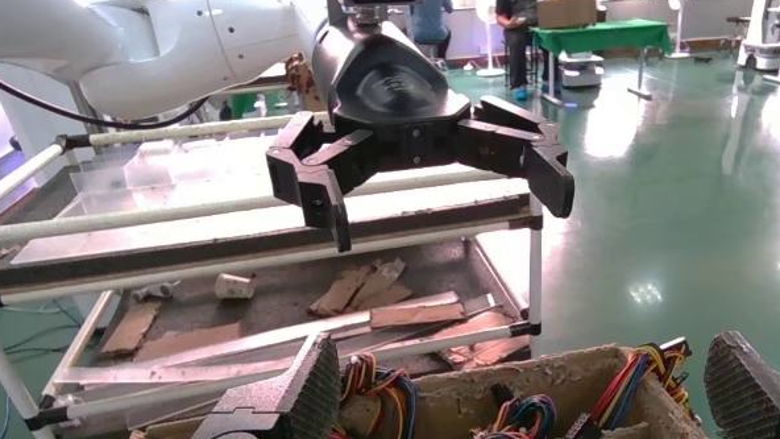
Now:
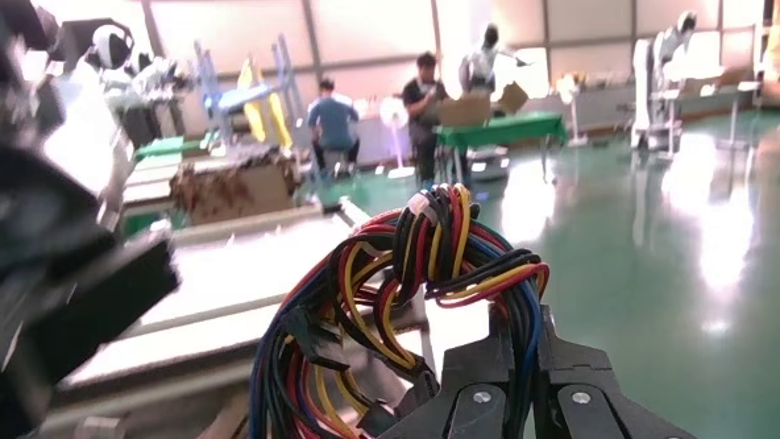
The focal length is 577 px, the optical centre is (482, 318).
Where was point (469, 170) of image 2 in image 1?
[561, 75]
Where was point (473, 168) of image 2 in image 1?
[566, 73]
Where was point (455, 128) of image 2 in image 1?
[552, 31]
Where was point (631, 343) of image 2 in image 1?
[709, 269]
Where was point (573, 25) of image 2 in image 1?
out of view
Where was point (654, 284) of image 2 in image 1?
[740, 214]
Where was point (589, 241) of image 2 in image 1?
[679, 164]
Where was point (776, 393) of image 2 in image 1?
out of view
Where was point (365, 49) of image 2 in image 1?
out of view
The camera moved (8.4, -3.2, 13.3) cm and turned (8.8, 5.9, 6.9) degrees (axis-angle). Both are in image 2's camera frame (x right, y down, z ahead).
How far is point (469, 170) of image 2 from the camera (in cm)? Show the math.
Same point in image 1: (561, 75)
Lens distortion: small
With the camera's turn undone = (561, 75) rotated by (-8.8, -5.9, -6.9) degrees = (476, 171)
Parallax in x = 476 - 469 = 7 px, too small to triangulate
Depth ≈ 660.4 cm
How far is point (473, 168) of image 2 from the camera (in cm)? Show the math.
Same point in image 1: (566, 73)
Lens distortion: small
With the camera's turn undone = (566, 73) rotated by (-8.8, -5.9, -6.9) degrees = (480, 169)
Parallax in x = 480 - 473 = 7 px, too small to triangulate
Depth ≈ 676.8 cm
